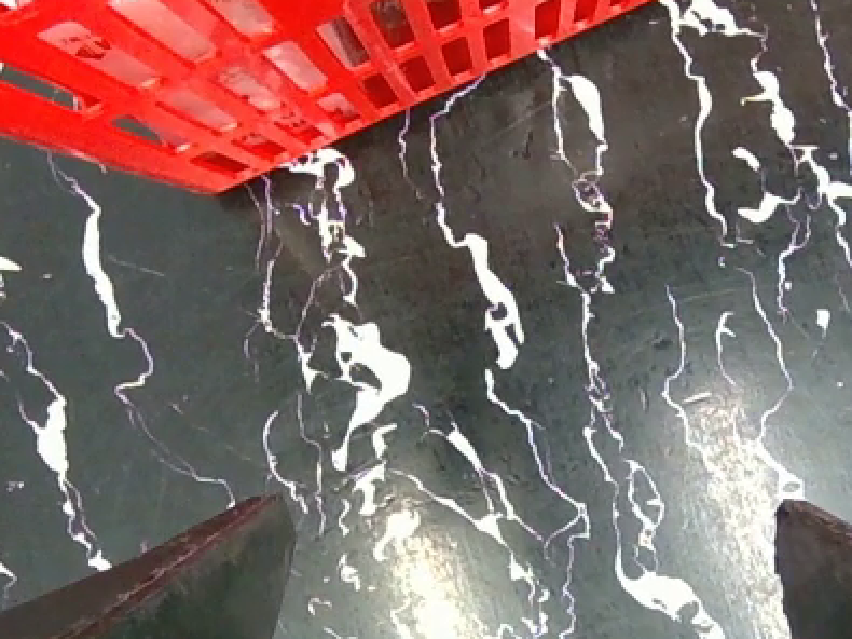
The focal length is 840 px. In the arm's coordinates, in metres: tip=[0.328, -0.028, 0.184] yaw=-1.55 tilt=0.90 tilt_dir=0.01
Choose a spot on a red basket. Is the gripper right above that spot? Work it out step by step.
Red basket: pixel (193, 33)
Going straight down, the gripper lands at: (529, 467)
Error right in the picture ≈ -0.077 m
Error up in the picture ≈ 0.105 m
Picture right, in the arm's axes = (cos(yaw), sin(yaw)) = (cos(-1.55), sin(-1.55)) = (0.021, -1.000)
Picture up, in the arm's axes = (-sin(yaw), cos(yaw)) = (1.000, 0.021)
Move = error right * picture right + error up * picture up = -0.077 * (0.021, -1.000) + 0.105 * (1.000, 0.021) = (0.103, 0.079) m
Target = tip + move = (0.328, -0.028) + (0.103, 0.079) = (0.431, 0.051) m
Distance to move = sqrt(0.103^2 + 0.079^2) = 0.130 m
Lined up (within 0.02 m)? 0.130 >= 0.02, so no
